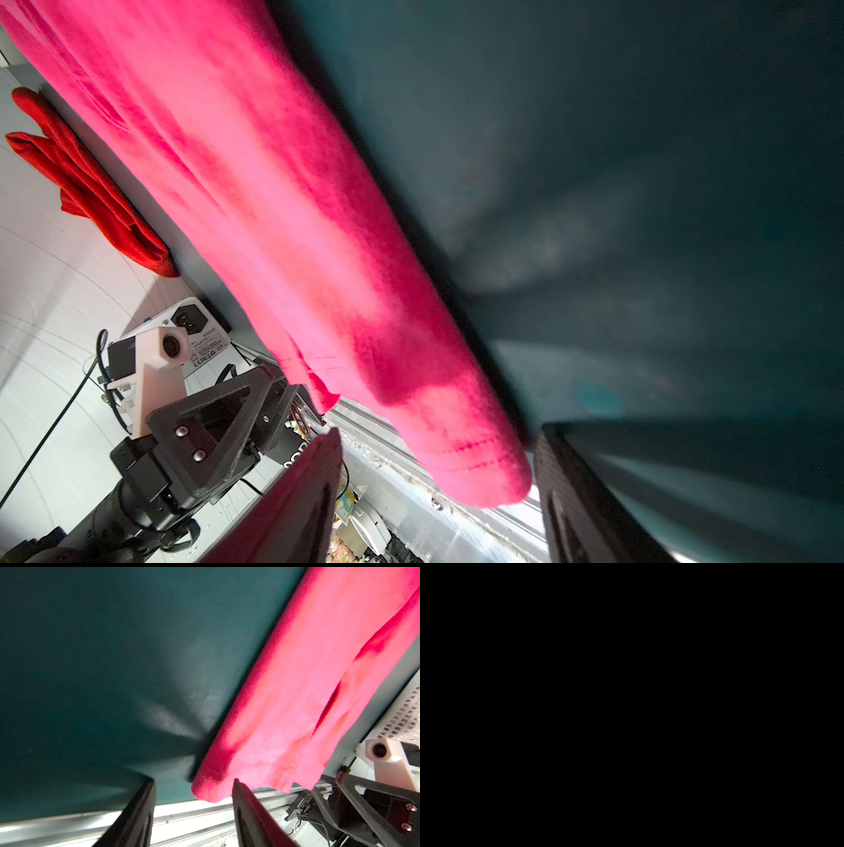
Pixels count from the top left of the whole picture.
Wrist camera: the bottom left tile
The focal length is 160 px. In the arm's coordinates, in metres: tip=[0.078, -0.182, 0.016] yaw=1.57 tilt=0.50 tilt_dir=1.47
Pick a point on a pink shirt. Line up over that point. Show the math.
Pink shirt: at (300, 688)
Where the gripper would land: (187, 776)
Gap right in the image: about 0.095 m
Gap up in the image: about 0.041 m
Image right, in the arm's axes = (cos(yaw), sin(yaw)) = (cos(1.57), sin(1.57)) = (0.001, 1.000)
Image up, in the arm's axes = (-sin(yaw), cos(yaw)) = (-1.000, 0.001)
Move = gap right * image right + gap up * image up = 0.095 * (0.001, 1.000) + 0.041 * (-1.000, 0.001) = (-0.041, 0.095) m
New position = tip + move = (0.078, -0.182) + (-0.041, 0.095) = (0.037, -0.087) m
Length of the move = sqrt((-0.041)^2 + 0.095^2) = 0.103 m
Lined up before moving (within 0.02 m)? 0.103 >= 0.02, so no
